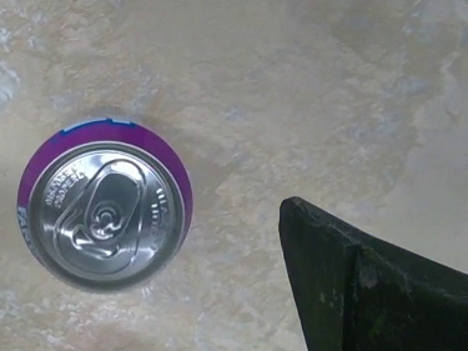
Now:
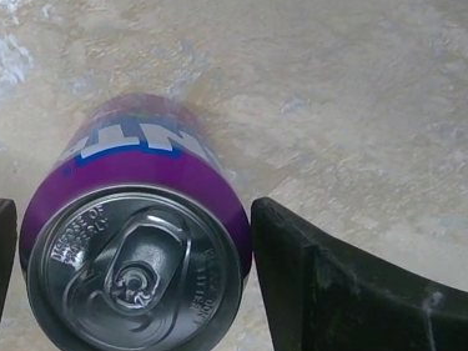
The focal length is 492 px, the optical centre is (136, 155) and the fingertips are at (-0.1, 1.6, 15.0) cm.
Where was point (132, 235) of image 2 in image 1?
[104, 181]
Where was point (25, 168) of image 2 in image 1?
[13, 172]
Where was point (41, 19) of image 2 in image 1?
[27, 48]
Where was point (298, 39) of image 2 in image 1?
[232, 61]
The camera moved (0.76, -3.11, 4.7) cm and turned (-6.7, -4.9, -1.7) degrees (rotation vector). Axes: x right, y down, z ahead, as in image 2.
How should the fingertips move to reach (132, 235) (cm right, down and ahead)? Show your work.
In image 1: (104, 181)
Lens distortion: small
With the camera's turn undone = (104, 181) rotated by (6.7, 4.9, 1.7) degrees = (146, 123)
Disparity in y = 123 − 235 = -112 px
Pixels from centre = 123 − 155 = -32 px
Depth = (focal length × move down − pixels from centre × move ahead) ÷ disparity = (492 × (-3.11) − (-32) × 4.7) ÷ (-112) = (-1530.12 − (-150.4)) ÷ (-112) = -1379.72 ÷ (-112) = 12.3 cm
Right of the camera = (x − centre x) × depth ÷ focal length = (132 − 136) × 12.3 ÷ 492 = -0.1 cm
Down from the camera = (y − centre y) × depth ÷ focal length = (235 − 155) × 12.3 ÷ 492 = 2.0 cm
From the fingertips = (right, down, depth) − fingertips = (-0.1, 2.0, 12.3) − (-0.1, 1.6, 15.0) = (0.0, 0.4, -2.7) cm
Between the fingers? maybe
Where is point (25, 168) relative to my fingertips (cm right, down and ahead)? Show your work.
In image 1: (13, 172)
Lens distortion: small
With the camera's turn undone = (13, 172) rotated by (6.7, 4.9, 1.7) degrees = (57, 112)
Disparity in y = 112 − 168 = -56 px
Pixels from centre = 112 − 155 = -43 px
Depth = (focal length × move down − pixels from centre × move ahead) ÷ disparity = (492 × (-3.11) − (-43) × 4.7) ÷ (-56) = (-1530.12 − (-202.1)) ÷ (-56) = -1328.02 ÷ (-56) = 23.7 cm
Right of the camera = (x − centre x) × depth ÷ focal length = (25 − 136) × 23.7 ÷ 492 = -5.3 cm
Down from the camera = (y − centre y) × depth ÷ focal length = (168 − 155) × 23.7 ÷ 492 = 0.6 cm
From the fingertips = (right, down, depth) − fingertips = (-5.3, 0.6, 23.7) − (-0.1, 1.6, 15.0) = (-5.2, -1.0, 8.7) cm
Between the fingers? no
